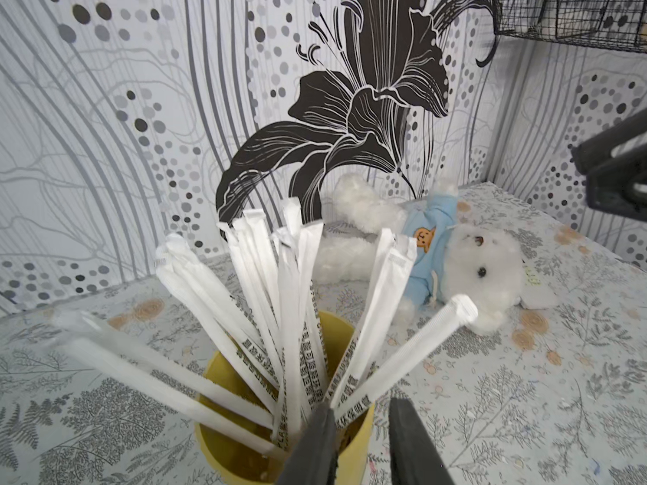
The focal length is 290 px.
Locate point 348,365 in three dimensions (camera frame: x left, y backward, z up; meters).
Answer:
(-0.018, -0.196, -0.078)

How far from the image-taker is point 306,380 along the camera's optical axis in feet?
0.752

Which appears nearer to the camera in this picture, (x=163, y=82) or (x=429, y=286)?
(x=429, y=286)

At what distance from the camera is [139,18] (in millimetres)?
383

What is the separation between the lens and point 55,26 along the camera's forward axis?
14.37 inches

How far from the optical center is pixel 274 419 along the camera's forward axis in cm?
23.1

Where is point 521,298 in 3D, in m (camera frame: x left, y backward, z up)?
(-0.297, -0.405, -0.078)

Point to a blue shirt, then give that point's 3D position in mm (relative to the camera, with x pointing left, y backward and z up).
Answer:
(438,247), at (-159, -387, -7)

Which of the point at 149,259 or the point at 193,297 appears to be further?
the point at 149,259

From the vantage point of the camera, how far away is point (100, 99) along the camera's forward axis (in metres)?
0.411

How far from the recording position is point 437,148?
0.656m

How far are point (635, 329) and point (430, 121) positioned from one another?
1.598ft

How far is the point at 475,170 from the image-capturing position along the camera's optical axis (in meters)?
0.735

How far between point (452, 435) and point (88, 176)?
55.6cm

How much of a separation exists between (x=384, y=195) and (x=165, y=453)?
1.791 ft

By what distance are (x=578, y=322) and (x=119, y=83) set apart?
27.32 inches

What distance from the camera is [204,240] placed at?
555 millimetres

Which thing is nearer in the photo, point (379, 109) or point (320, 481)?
point (320, 481)

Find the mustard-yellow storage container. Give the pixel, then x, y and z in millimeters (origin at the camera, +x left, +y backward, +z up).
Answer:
(225, 444), at (64, -205, -128)
